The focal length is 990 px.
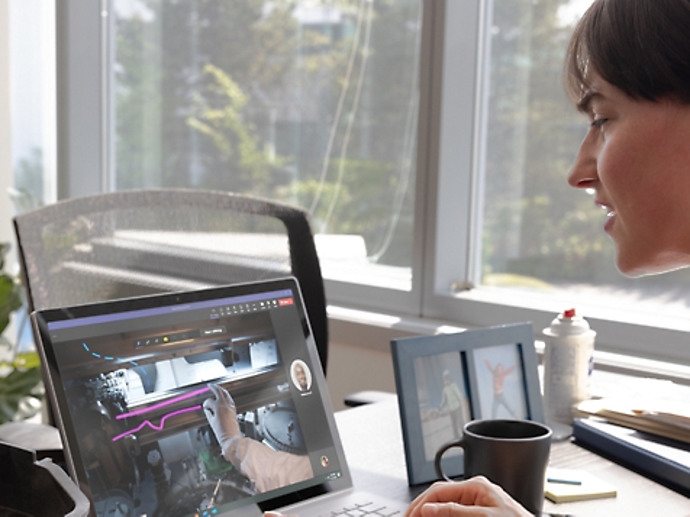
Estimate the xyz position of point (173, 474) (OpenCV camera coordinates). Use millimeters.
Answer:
(-169, 213, 976)

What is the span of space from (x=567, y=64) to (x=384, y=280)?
5.60 ft

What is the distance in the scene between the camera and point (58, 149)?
123 inches

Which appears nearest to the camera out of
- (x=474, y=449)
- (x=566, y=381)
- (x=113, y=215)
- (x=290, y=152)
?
(x=474, y=449)

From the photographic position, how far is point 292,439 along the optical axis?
3.55ft

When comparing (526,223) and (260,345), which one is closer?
(260,345)

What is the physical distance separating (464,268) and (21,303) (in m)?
1.17

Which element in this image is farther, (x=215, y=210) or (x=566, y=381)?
(x=215, y=210)

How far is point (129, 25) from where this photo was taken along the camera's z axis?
3204 millimetres

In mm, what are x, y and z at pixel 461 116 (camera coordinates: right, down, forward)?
(287, -349, 2430)

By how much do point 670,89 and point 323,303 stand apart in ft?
3.51

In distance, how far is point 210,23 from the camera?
2998mm

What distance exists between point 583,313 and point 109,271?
1113 mm

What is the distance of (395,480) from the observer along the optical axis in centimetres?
115

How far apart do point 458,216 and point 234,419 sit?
60.3 inches

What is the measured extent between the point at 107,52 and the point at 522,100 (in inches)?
59.0

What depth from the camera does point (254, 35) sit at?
2892 mm

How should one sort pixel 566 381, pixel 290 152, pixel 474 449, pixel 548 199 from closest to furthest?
pixel 474 449 → pixel 566 381 → pixel 548 199 → pixel 290 152

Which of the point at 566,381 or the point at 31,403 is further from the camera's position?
the point at 31,403

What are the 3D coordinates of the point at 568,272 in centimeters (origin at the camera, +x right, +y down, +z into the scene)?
(53, 3, 235)

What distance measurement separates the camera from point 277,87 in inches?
113

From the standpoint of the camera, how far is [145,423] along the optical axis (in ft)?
3.19

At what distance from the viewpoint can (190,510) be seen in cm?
98
